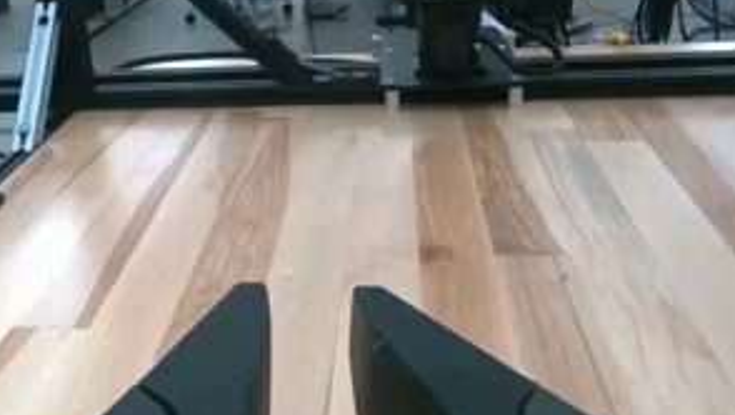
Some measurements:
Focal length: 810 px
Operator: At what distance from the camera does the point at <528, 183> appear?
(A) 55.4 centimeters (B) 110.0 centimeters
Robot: (A) 55.4 centimeters
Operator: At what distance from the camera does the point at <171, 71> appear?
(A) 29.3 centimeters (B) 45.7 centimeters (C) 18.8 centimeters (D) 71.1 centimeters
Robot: (D) 71.1 centimeters
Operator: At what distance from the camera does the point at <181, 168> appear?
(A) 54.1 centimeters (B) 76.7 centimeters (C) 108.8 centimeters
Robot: (A) 54.1 centimeters
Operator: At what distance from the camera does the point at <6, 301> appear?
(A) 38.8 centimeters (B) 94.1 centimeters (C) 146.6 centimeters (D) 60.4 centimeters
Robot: (A) 38.8 centimeters
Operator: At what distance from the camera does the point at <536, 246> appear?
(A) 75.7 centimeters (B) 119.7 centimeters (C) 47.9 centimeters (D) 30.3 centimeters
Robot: (C) 47.9 centimeters
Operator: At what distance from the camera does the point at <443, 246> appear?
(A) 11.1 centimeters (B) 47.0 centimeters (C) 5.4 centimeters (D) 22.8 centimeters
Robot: (B) 47.0 centimeters
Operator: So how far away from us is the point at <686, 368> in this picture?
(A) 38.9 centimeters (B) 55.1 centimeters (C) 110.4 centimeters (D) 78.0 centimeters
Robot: (A) 38.9 centimeters
